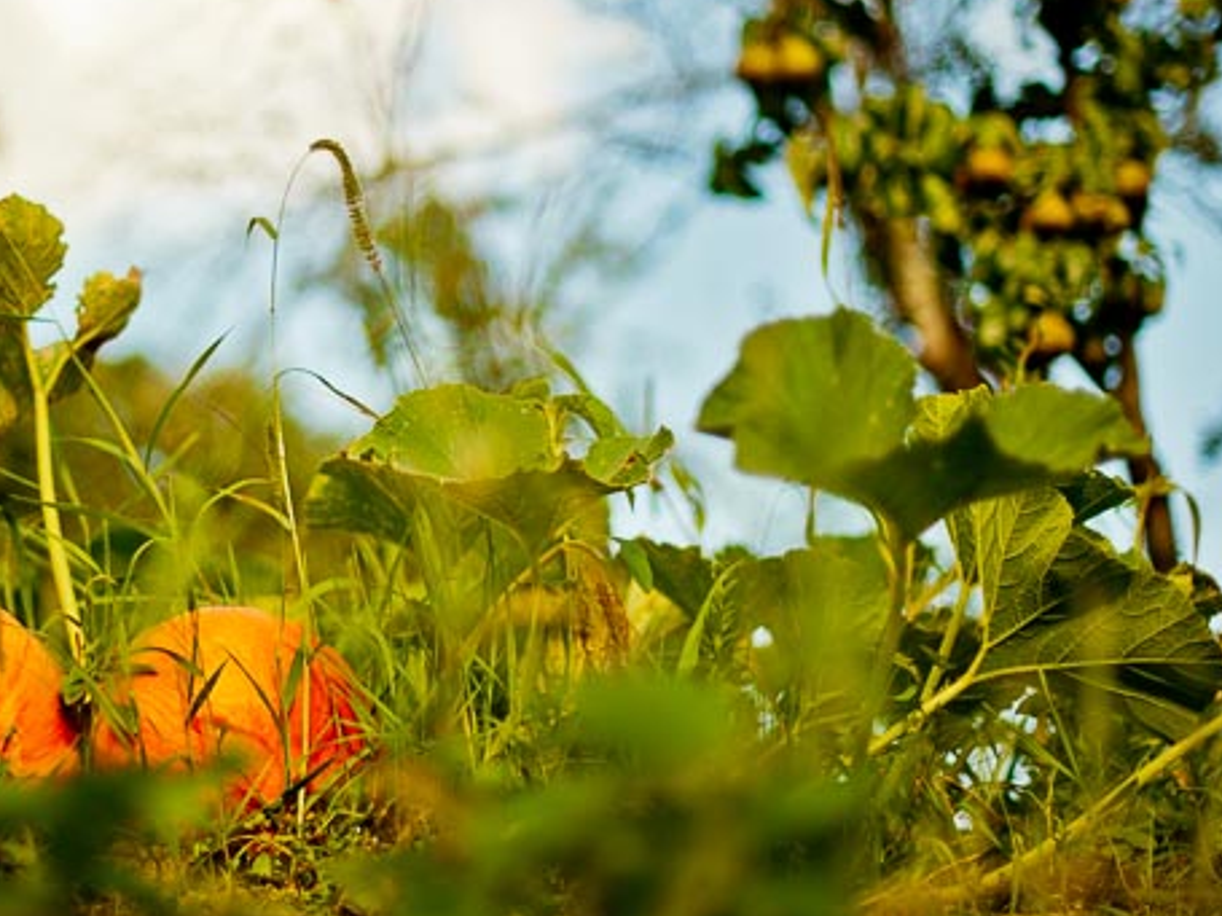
Quick check: how far is the surface at 288,734 from the plant stem at 1150,772? -> 0.76 meters
Camera distance of the plant stem at 1150,772? -> 1.98 meters
Compute the depth of the pumpkin stem at 49,500 in camera coordinates. -> 2.16 meters
The surface at 288,734 or the surface at 841,396, which one's closer? -> the surface at 841,396
Does the large green leaf at 893,436 lie farther from the camera than the surface at 288,718? Answer yes or no. -> no
camera to the surface at 363,799 distance pls -> 2.04 meters
